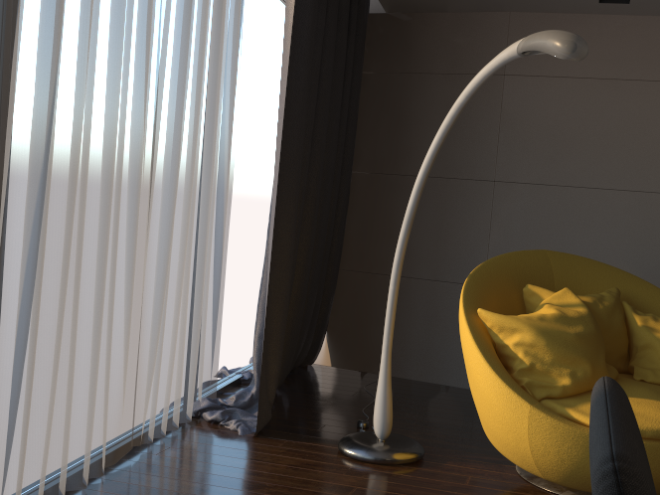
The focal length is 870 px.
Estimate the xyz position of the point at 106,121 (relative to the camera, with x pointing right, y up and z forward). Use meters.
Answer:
(-0.80, 0.45, 3.20)

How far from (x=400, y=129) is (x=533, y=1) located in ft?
4.04

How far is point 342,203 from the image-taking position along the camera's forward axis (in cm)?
584

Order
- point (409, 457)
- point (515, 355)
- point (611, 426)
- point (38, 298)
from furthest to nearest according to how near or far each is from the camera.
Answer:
point (409, 457) → point (515, 355) → point (38, 298) → point (611, 426)

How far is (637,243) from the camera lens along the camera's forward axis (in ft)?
17.9

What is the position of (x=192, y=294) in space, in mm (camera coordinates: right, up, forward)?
(-668, -230, 4297)

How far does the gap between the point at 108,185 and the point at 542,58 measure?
338 cm

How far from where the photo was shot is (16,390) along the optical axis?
8.97 ft

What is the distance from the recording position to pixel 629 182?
5.46m

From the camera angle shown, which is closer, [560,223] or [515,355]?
[515,355]

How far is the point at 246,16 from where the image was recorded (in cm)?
497

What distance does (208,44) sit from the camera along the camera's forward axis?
4242mm

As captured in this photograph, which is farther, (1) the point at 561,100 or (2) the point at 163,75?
(1) the point at 561,100

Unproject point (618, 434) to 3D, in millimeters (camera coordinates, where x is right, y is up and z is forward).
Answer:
(212, -138, 631)

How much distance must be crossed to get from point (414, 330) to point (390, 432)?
6.39 feet

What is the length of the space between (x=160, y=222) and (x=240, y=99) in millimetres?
1422

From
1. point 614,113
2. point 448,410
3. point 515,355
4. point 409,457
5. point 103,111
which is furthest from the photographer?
point 614,113

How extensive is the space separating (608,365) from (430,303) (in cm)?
215

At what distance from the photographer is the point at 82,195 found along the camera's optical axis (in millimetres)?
3089

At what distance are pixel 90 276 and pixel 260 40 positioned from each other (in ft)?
8.25

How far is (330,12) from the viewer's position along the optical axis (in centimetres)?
495

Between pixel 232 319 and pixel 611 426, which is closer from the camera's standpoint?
pixel 611 426

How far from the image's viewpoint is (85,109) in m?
3.08
